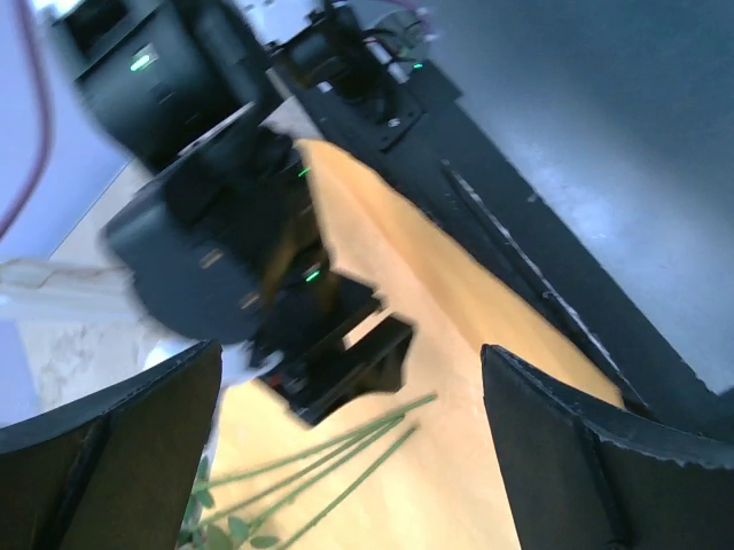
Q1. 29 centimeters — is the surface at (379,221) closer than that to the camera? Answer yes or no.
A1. No

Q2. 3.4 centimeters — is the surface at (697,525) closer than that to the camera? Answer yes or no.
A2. No

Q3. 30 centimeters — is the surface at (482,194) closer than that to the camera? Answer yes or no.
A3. No

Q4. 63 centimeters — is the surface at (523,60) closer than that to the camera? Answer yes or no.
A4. Yes

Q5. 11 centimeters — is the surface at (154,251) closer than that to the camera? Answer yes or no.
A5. No

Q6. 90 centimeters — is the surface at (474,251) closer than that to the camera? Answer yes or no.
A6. Yes

